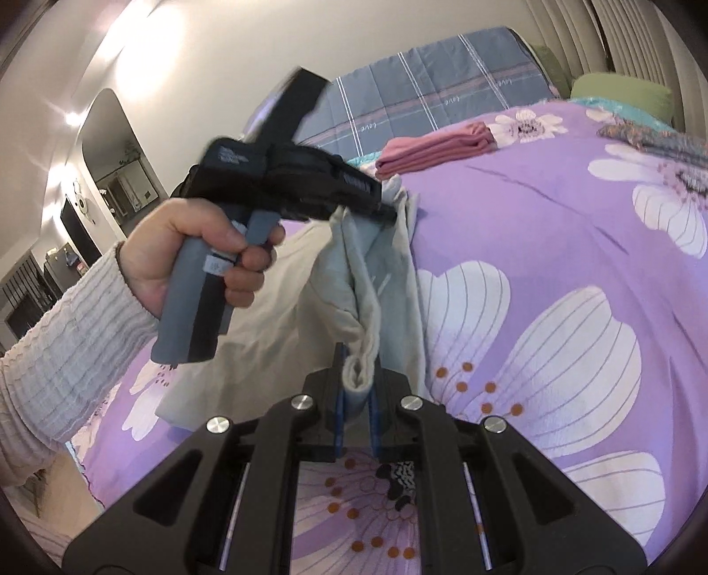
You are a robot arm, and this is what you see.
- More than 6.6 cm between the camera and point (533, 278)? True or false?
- true
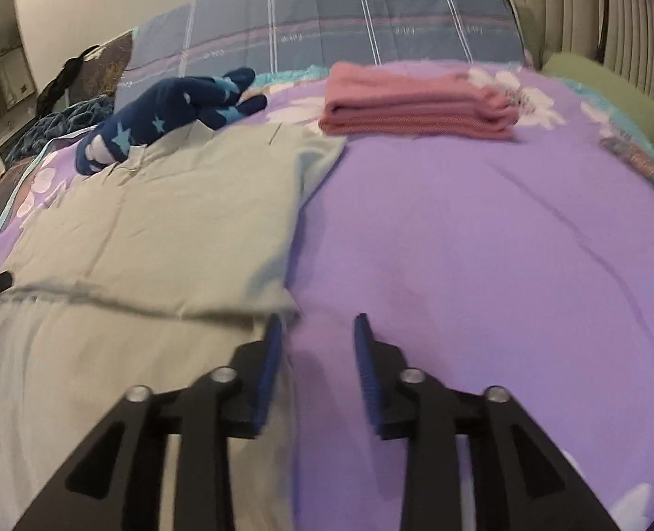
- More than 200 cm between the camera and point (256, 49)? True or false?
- false
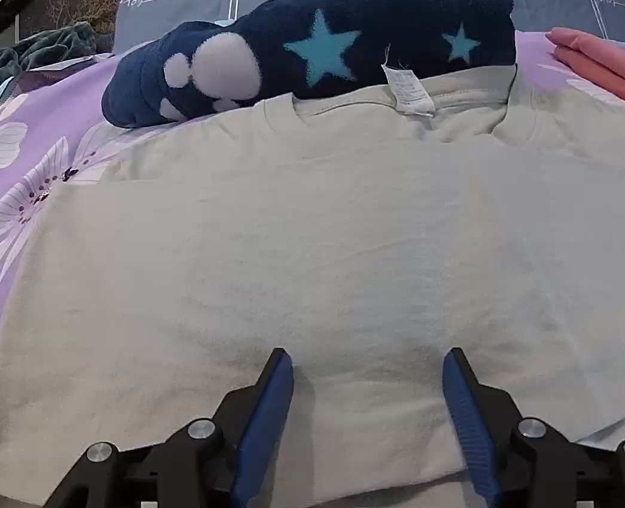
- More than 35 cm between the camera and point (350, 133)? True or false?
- false
